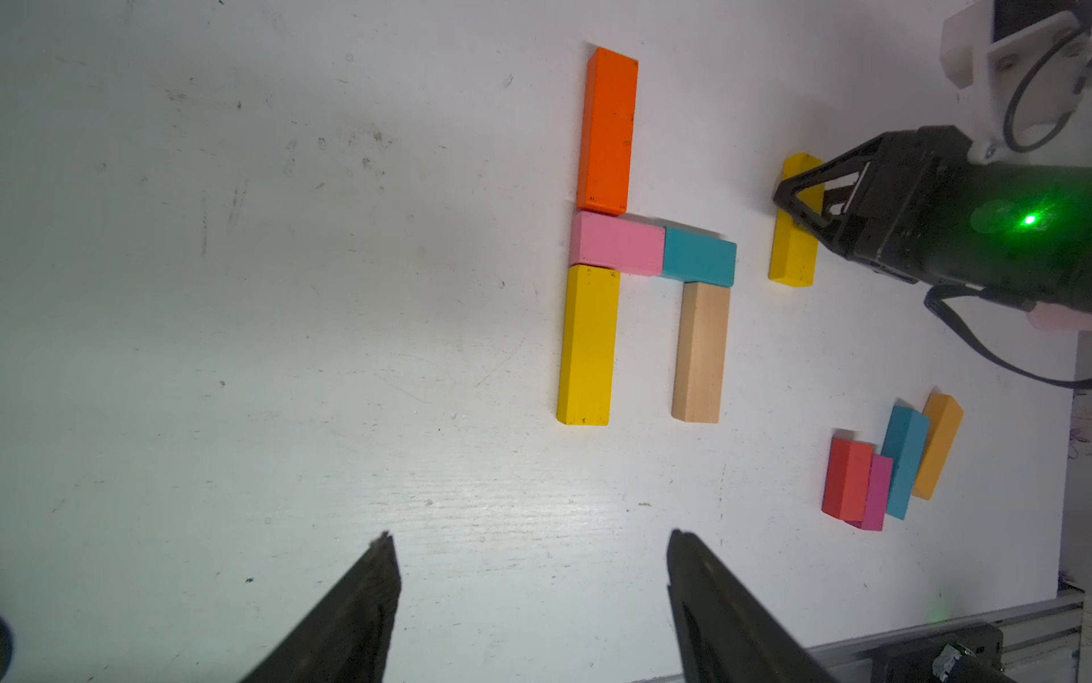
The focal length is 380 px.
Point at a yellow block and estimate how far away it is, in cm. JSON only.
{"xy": [593, 283], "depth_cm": 22.7}
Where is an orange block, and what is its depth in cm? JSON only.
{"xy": [612, 69], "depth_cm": 22.8}
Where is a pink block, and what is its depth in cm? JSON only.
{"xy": [612, 243], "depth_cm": 22.9}
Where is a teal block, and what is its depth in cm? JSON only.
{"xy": [699, 257], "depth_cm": 25.2}
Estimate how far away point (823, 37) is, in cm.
30.0
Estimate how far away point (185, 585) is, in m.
0.181
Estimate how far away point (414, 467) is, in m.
0.212
